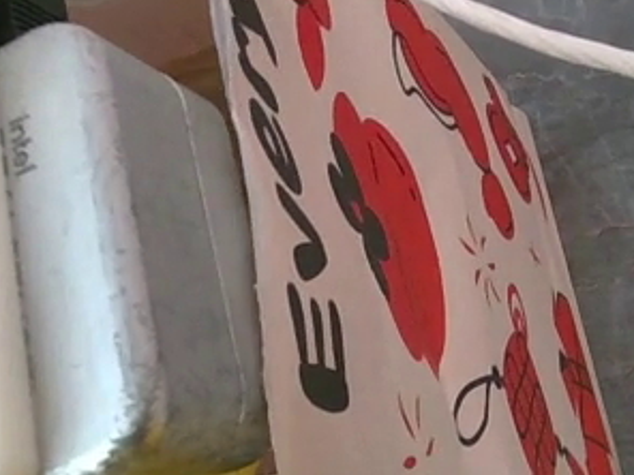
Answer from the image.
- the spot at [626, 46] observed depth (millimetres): 330
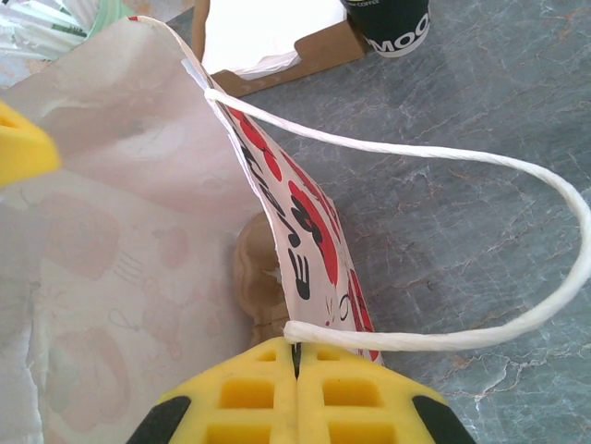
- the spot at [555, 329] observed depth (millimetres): 260
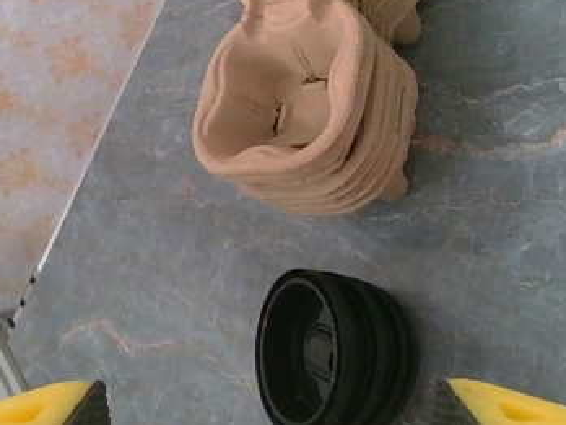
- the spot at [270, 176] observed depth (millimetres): 326
